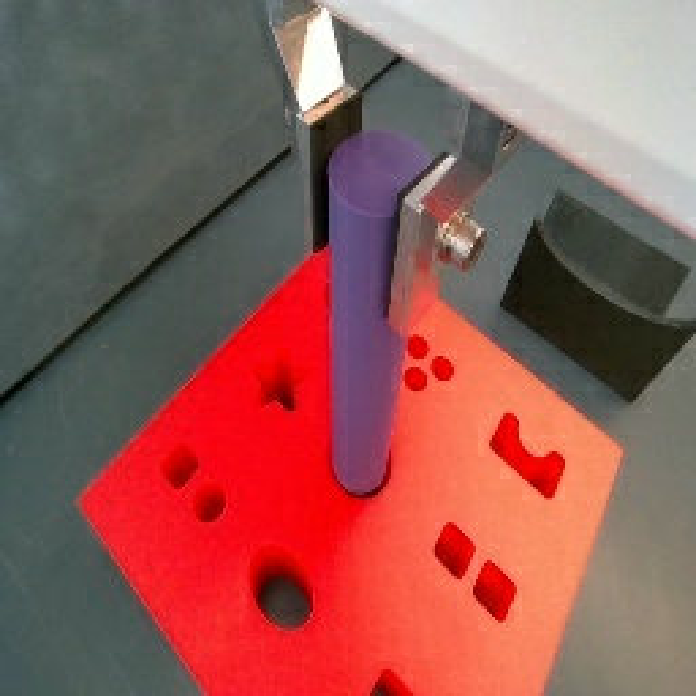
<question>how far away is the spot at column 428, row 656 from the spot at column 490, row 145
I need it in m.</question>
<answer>0.181 metres</answer>
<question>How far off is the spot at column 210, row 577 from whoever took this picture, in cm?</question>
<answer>21.7 centimetres</answer>
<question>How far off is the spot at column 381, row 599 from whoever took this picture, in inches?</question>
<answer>8.5 inches</answer>
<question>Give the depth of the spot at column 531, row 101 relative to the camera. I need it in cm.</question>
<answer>6.6 centimetres</answer>
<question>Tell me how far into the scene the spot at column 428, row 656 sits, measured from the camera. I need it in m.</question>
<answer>0.206 metres</answer>
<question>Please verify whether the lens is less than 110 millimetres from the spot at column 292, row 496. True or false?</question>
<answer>false</answer>
